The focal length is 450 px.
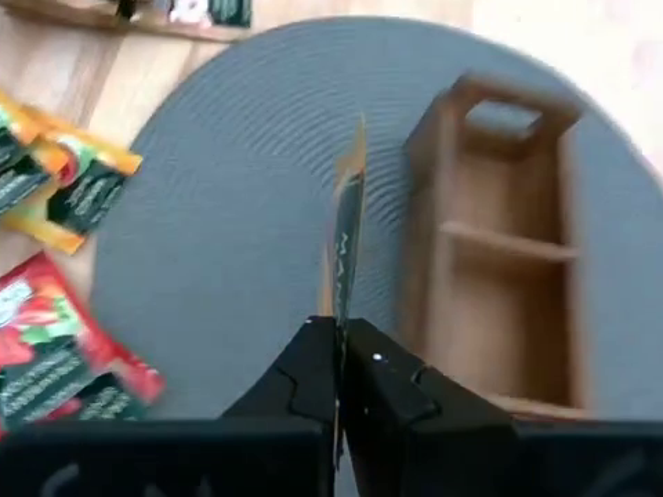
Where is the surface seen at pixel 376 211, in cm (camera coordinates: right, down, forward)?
(2.6, -2.2, 26.9)

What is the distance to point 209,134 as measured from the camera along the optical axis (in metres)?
0.260

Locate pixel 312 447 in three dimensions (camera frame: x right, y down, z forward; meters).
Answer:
(-0.002, 0.016, 0.036)

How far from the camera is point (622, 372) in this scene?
0.886 feet

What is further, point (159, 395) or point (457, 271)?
point (457, 271)

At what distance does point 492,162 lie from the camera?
29.0cm

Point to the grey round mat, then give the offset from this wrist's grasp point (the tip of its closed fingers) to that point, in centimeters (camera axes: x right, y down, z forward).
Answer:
(247,180), offset (-5.0, -5.9, 14.7)

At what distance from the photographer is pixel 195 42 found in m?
0.282

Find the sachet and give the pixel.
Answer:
(346, 236)

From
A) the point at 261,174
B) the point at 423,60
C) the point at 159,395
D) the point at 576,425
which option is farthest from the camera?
the point at 423,60

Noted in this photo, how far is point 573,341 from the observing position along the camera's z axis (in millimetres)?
211

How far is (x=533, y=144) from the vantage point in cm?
27.5

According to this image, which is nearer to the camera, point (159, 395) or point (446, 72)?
point (159, 395)

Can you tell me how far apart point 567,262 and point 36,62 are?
314 mm

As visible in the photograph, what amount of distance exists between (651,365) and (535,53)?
231 mm

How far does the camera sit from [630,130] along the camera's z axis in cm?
34.6

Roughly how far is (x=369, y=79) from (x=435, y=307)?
6.71 inches

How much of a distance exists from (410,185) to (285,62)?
0.116m

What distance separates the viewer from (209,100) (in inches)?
10.56

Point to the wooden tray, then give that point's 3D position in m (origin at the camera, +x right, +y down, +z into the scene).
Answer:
(496, 249), at (0.082, 0.000, 0.234)
